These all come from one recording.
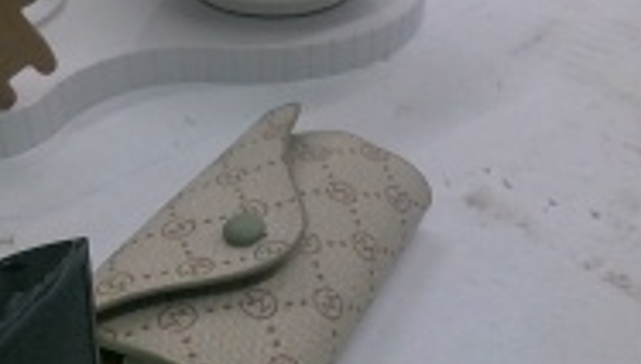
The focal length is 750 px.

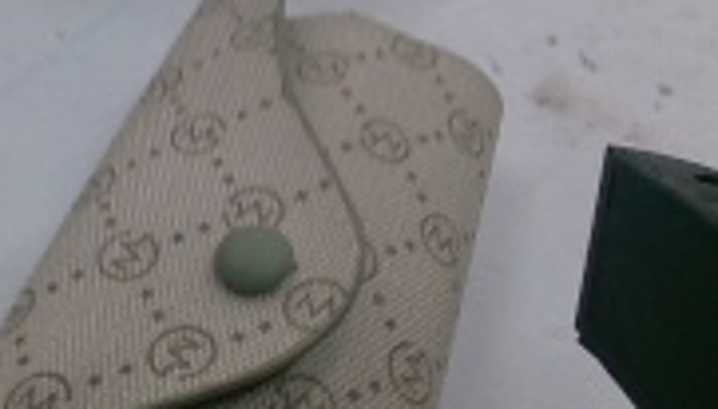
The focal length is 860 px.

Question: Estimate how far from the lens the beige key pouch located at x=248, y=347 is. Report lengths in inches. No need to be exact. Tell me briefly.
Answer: Roughly 4 inches from the viewpoint.

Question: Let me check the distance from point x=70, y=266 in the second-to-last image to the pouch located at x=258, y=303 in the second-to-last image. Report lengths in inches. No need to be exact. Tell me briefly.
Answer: About 3 inches apart.

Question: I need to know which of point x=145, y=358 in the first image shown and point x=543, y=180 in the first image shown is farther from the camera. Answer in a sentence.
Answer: I think point x=543, y=180 in the first image shown.

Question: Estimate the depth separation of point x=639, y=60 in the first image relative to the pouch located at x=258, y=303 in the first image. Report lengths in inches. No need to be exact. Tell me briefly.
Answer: by 7 inches

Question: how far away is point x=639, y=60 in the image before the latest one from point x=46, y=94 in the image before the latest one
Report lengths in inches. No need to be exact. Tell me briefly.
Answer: ~10 inches

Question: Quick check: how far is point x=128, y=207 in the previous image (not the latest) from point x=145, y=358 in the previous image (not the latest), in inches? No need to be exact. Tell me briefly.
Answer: Just about 3 inches.

